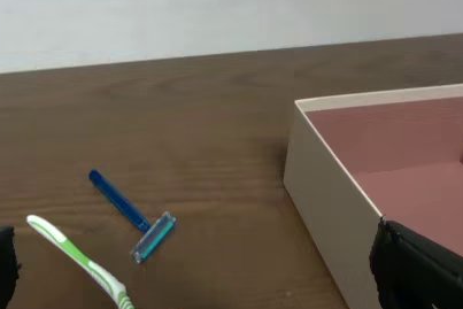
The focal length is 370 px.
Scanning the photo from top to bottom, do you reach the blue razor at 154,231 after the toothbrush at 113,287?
no
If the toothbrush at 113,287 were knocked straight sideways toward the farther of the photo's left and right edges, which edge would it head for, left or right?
right
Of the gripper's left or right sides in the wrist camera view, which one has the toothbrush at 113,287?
left
